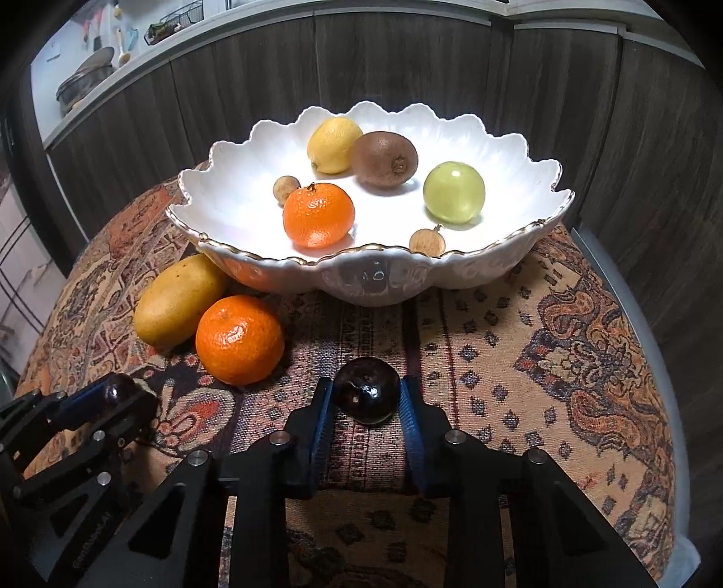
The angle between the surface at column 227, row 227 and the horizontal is 53 deg.
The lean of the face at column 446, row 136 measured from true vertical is 39 deg.
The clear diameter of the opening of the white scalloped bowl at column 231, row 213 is 275 mm.
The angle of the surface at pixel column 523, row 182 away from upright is 36 deg.
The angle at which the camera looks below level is 48 deg.
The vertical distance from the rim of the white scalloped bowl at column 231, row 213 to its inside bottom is 63 mm.
